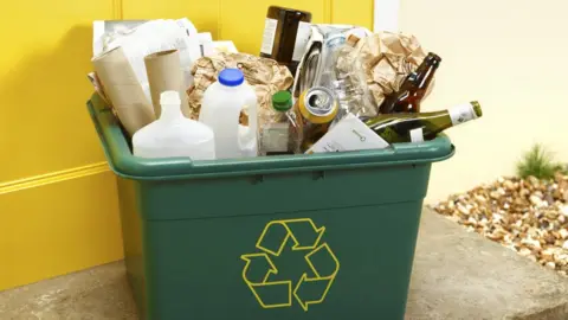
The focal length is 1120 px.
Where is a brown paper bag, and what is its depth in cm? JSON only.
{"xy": [388, 61], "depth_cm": 188.2}
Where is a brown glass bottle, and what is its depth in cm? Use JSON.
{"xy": [285, 36], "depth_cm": 195.8}
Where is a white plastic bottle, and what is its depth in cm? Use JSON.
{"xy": [228, 114], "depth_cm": 170.9}
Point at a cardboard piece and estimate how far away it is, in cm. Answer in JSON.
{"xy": [123, 90], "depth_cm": 174.8}
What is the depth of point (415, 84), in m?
1.85
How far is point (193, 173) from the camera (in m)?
1.62
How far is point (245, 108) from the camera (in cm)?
172.9
